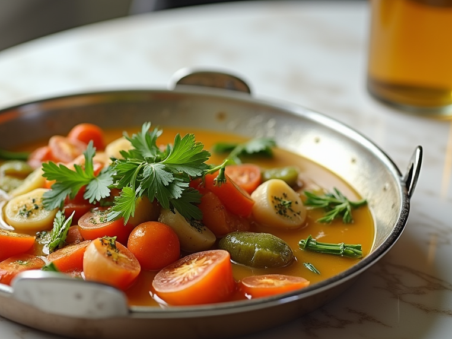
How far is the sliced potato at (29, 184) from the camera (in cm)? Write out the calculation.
Edges: (11, 197), (43, 171)
Physical size ≈ 2.3 cm
Size in the image = √((43 − 11)² + (197 − 171)²) = 41 px
Focal length ≈ 840 px
Distance from the camera = focal length × physical size / size in the image = 840 × 2.3 / 41 = 47.1 cm
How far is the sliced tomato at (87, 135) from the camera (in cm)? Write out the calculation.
Edges: (68, 133), (104, 146)
Physical size ≈ 2.5 cm
Size in the image = √((104 − 68)² + (146 − 133)²) = 38 px
Distance from the camera = focal length × physical size / size in the image = 840 × 2.5 / 38 = 55.3 cm
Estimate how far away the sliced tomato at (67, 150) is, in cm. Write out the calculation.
Edges: (48, 141), (82, 153)
Physical size ≈ 2.2 cm
Size in the image = √((82 − 48)² + (153 − 141)²) = 36 px
Distance from the camera = focal length × physical size / size in the image = 840 × 2.2 / 36 = 51.3 cm
